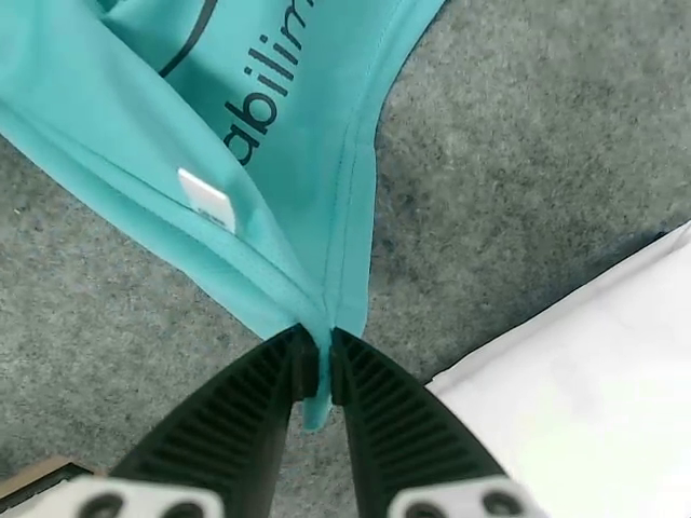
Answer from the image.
camera-nearest of the surface at [134, 305] and the surface at [265, 423]: the surface at [265, 423]
camera range to the surface at [627, 152]: 0.26 m
the surface at [200, 160] depth (from camera): 0.15 m
camera-to-surface at [515, 220] distance: 0.26 m
the surface at [366, 155] vs the surface at [466, 486] nearer camera: the surface at [466, 486]
